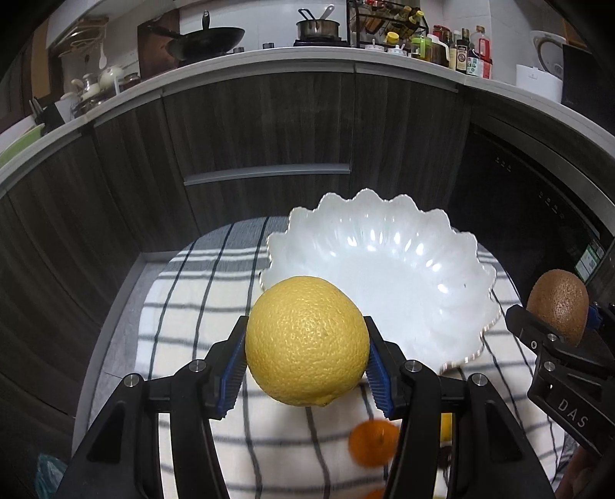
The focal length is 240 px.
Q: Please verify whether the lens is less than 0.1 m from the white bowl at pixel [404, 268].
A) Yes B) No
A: B
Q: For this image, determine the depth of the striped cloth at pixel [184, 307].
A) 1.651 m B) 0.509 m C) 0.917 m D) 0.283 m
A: D
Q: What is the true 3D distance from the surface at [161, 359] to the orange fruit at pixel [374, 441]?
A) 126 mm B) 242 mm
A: B
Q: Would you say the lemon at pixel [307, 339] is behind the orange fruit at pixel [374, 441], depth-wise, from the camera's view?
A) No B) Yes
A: A
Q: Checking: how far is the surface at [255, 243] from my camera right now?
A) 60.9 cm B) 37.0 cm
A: B
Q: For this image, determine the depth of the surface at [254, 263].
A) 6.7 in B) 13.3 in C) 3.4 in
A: B
